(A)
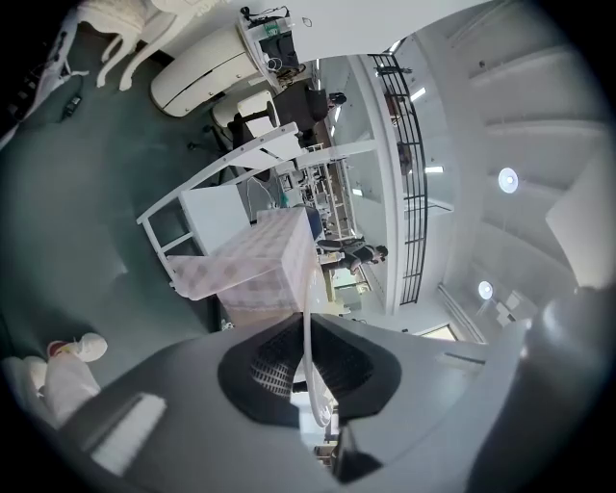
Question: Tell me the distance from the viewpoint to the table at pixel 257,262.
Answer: ~0.35 m

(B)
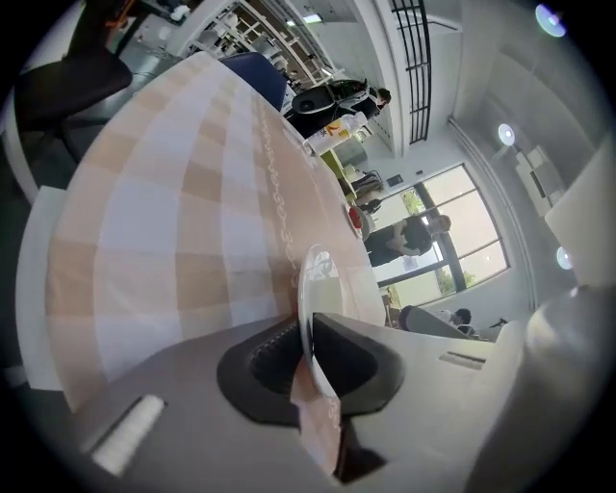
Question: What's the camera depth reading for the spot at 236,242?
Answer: ~0.10 m

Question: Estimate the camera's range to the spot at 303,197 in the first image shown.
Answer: ~3.62 m

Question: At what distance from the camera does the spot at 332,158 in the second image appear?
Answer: ~1.52 m

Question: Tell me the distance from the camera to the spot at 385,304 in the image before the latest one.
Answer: ~4.43 m

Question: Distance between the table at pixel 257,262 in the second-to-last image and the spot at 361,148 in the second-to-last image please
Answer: ~3.35 m

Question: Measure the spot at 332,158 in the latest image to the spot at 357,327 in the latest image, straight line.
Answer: ~1.79 m

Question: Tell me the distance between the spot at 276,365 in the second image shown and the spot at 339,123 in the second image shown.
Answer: ~0.48 m

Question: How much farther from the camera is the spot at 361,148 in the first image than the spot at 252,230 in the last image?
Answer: 2.54 m

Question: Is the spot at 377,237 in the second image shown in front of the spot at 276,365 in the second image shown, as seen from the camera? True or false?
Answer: false

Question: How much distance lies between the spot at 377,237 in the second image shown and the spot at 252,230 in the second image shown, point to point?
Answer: ~1.70 m

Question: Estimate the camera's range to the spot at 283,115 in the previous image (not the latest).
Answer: ~0.98 m

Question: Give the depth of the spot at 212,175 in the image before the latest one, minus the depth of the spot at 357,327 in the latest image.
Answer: 0.99 m

